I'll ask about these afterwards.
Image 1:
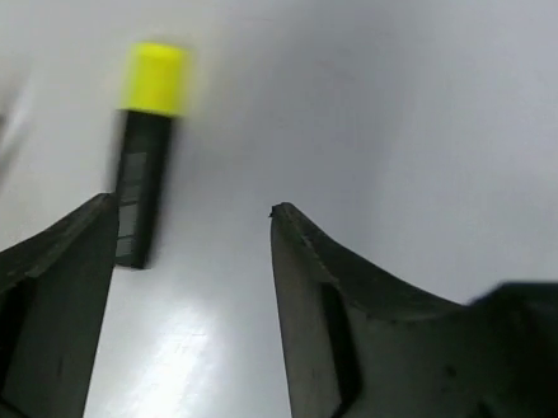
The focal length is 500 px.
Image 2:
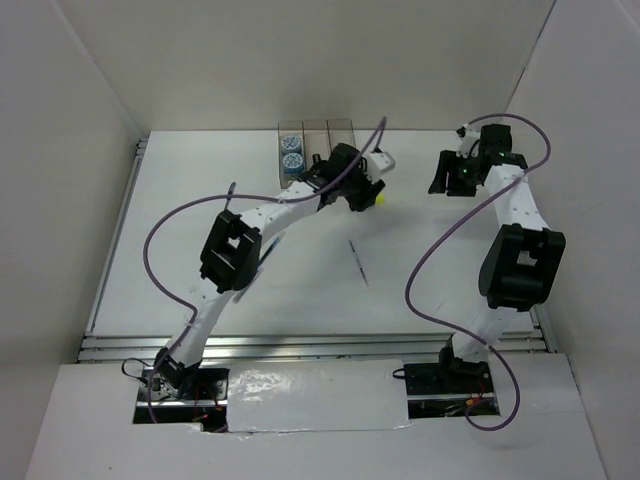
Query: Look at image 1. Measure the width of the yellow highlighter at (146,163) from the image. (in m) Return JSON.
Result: {"estimate_m": 0.023}
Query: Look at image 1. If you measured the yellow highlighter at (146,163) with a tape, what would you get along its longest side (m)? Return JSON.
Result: {"estimate_m": 0.105}
